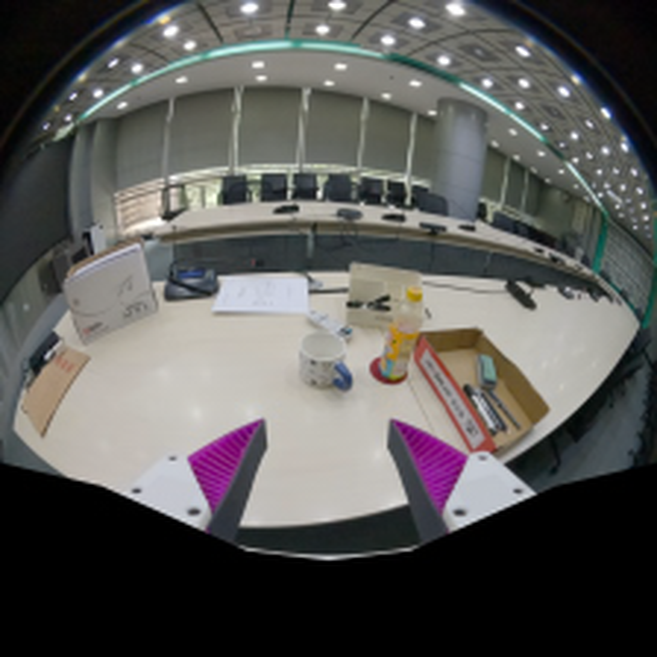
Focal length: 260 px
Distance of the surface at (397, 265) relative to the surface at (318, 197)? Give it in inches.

around 139.3 inches

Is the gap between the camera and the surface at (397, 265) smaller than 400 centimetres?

yep

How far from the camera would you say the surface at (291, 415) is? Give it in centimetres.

around 46.6 centimetres

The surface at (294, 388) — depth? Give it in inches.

around 20.4 inches

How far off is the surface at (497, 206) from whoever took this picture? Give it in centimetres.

around 653.2 centimetres

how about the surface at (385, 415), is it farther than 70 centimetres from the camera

nope

